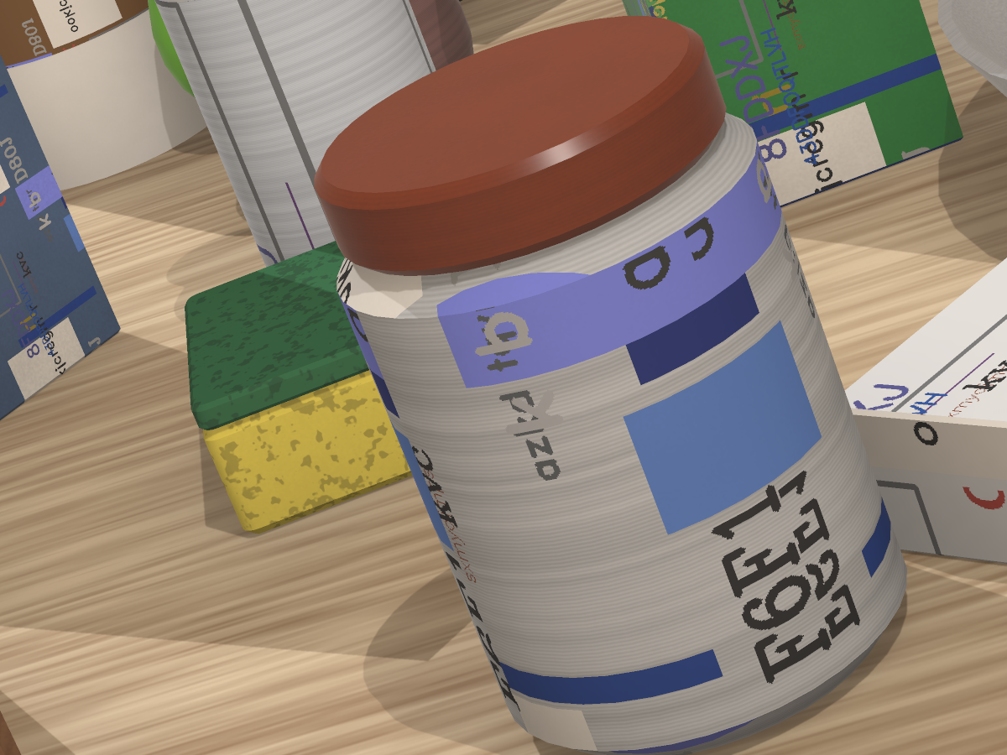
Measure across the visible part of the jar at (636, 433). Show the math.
True size ≈ 12.5 cm
Endpoints: (480, 52), (758, 731)
Size in the image = sqrt((758 - 480)^2 + (731 - 52)^2) = 734 px
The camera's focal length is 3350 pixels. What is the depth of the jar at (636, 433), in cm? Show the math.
Distance from the camera = focal length * true size / size in the image = 3350 * 12.5 / 734 = 57.1 cm
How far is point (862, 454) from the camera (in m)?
0.565
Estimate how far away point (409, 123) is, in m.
0.554
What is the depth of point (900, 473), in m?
0.587
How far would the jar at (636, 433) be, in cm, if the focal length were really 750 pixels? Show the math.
Distance from the camera = focal length * true size / size in the image = 750 * 12.5 / 734 = 12.8 cm
